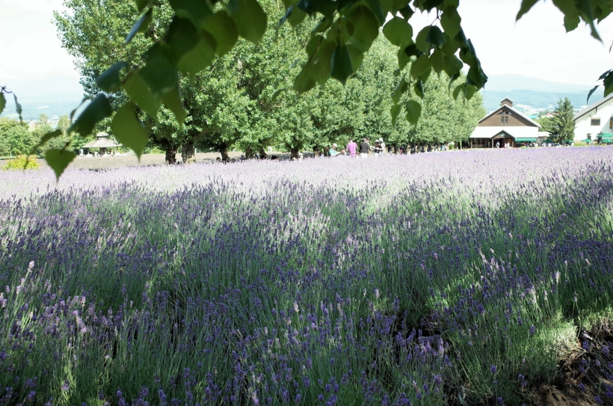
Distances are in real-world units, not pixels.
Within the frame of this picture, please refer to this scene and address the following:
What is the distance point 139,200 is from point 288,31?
19923 millimetres

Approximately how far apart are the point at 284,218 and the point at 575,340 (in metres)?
3.04

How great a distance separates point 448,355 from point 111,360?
5.73ft

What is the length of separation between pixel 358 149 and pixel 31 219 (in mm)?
33266

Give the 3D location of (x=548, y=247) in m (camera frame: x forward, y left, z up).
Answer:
(3.76, -1.79, -0.33)

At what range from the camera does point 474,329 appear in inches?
115

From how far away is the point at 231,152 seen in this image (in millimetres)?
47438

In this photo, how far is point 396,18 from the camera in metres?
1.81

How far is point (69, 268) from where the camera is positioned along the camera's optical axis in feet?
11.2

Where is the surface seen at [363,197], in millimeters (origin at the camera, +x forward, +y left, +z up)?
(7012, -782, 69)

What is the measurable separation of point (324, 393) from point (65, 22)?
21963 mm

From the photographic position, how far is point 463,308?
293cm

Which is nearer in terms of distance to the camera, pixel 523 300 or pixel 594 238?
pixel 523 300

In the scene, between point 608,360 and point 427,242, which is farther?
point 427,242

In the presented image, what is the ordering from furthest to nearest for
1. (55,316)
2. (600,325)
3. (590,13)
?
1. (600,325)
2. (55,316)
3. (590,13)

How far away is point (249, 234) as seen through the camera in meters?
4.46

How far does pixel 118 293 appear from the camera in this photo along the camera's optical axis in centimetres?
359

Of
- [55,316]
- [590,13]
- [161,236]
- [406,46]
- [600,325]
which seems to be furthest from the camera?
[161,236]

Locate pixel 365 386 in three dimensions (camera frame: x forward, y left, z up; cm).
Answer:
(216, -25, -78)

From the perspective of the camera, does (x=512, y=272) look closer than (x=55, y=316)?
No

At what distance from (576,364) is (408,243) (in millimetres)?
1747

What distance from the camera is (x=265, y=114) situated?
78.5ft

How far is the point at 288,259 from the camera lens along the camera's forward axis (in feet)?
13.4
